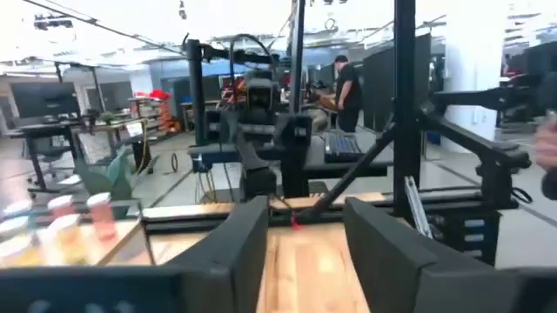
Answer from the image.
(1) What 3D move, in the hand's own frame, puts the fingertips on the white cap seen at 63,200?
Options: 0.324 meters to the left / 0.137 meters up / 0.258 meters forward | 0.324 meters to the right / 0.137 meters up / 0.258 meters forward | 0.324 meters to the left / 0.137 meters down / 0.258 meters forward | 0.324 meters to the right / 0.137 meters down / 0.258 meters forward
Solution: 0.324 meters to the left / 0.137 meters down / 0.258 meters forward
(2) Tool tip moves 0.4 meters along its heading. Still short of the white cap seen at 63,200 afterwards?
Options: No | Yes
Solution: No
